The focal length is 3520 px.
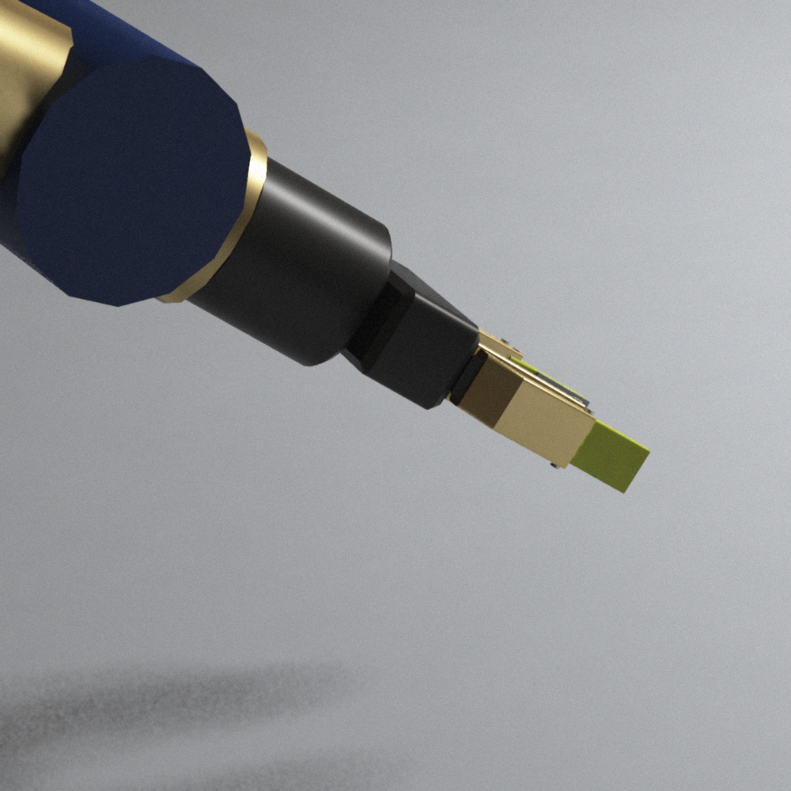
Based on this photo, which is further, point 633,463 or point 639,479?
point 639,479

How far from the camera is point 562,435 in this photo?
150.0cm

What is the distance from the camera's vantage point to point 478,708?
158.4 cm

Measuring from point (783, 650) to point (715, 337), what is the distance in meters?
0.352

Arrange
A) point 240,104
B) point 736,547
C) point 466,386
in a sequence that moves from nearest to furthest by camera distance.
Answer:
point 466,386
point 736,547
point 240,104

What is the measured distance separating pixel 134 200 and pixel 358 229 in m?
0.115

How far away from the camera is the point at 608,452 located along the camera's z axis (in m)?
1.528

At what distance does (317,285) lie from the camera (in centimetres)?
147.1

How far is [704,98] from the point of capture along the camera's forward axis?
2.284 metres

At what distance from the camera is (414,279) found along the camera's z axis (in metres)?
1.525

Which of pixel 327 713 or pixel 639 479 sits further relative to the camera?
pixel 639 479

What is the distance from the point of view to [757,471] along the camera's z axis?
70.58 inches

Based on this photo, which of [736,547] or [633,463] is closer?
[633,463]

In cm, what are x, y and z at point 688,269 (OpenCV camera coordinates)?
(16.9, -7.3, 203.1)

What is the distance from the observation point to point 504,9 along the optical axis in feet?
8.055

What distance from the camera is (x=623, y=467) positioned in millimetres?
1534

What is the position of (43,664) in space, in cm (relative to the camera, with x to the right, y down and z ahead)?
(-16.3, 12.5, 163.1)

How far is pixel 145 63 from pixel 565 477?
47.3 centimetres

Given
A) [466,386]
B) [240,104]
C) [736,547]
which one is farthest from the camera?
[240,104]

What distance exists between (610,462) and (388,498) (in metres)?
0.265

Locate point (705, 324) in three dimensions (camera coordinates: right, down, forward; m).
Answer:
(0.172, -0.039, 1.959)

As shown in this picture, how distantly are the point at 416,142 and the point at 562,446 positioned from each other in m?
0.748
